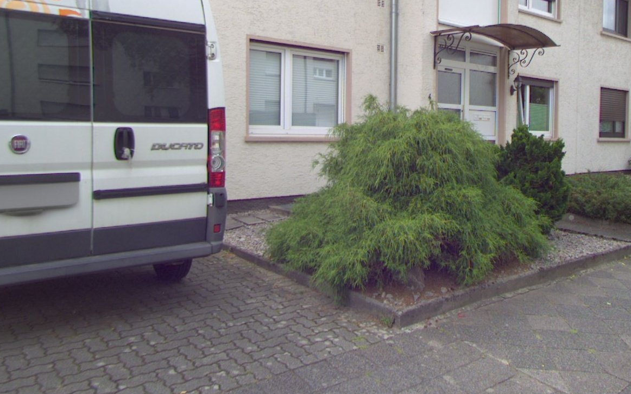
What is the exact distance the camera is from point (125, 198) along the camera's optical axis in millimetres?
3891

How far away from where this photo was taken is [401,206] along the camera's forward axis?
15.3 ft

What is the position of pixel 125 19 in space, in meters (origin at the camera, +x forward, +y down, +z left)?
(3.72, -1.19, 1.33)

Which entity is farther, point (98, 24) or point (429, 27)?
point (429, 27)

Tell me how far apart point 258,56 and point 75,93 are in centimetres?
457

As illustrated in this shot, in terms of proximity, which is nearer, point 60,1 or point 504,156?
point 60,1

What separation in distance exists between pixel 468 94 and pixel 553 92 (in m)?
4.25

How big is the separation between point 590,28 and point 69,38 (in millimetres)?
13341

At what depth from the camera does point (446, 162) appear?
463cm

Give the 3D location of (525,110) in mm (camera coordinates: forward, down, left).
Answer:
(12118, -1897, -4841)

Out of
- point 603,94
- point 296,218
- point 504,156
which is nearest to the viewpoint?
point 296,218

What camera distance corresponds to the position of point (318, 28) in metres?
8.19

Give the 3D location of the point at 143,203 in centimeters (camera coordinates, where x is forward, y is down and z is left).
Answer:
(397, 4, 124)

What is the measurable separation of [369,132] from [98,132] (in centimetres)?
253

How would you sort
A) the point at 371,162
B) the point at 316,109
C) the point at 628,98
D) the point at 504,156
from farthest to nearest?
the point at 628,98
the point at 316,109
the point at 504,156
the point at 371,162

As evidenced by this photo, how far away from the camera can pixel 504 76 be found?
10.1 meters

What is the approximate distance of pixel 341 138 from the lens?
215 inches

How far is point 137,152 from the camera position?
3.78 m

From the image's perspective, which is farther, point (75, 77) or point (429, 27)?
point (429, 27)

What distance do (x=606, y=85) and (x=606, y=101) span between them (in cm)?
41

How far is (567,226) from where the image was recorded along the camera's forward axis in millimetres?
7237

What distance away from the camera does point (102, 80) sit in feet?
12.1

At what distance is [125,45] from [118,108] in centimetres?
43
